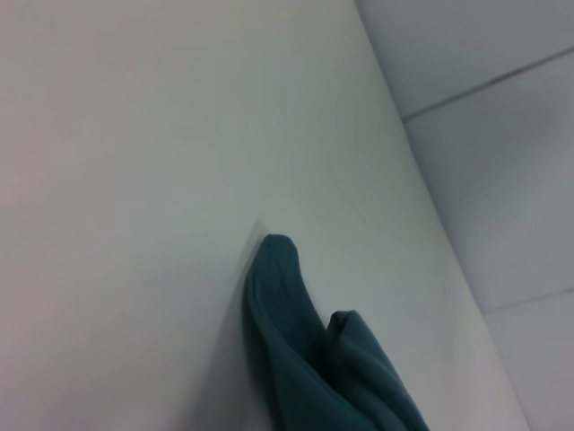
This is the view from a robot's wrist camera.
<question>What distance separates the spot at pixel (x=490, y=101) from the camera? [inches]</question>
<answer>That's 33.9 in.</answer>
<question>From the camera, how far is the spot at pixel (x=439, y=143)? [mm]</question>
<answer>That's 900 mm.</answer>
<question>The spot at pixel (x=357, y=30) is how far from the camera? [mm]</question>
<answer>It's 814 mm away.</answer>
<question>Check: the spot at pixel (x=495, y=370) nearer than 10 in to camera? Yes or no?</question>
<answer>no</answer>
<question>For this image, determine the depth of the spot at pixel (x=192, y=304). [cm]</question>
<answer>Approximately 22.3 cm.</answer>
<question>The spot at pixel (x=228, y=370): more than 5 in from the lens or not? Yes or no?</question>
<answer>yes</answer>
